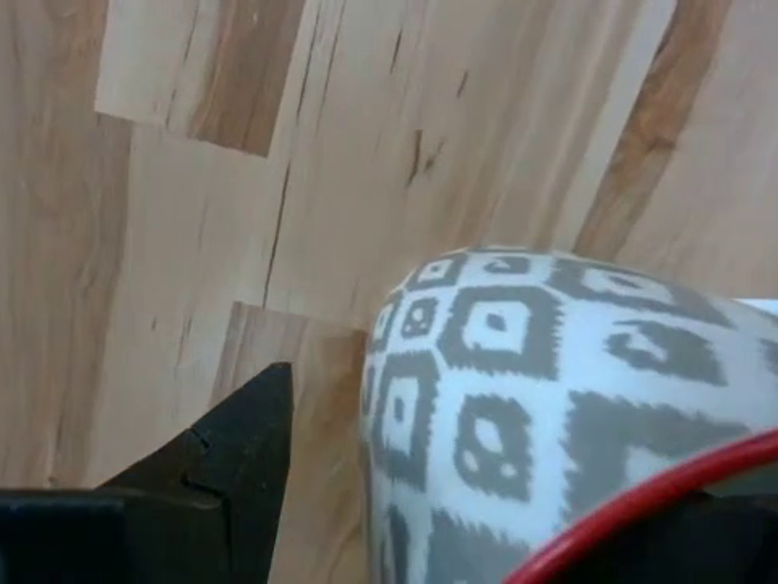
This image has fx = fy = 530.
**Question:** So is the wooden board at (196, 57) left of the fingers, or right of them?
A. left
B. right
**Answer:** A

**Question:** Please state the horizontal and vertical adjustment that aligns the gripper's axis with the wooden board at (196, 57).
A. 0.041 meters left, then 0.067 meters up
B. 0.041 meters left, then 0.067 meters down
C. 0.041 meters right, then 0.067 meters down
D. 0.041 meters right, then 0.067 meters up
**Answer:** A

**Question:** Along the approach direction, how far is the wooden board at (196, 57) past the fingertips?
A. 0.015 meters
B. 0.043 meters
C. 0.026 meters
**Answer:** B

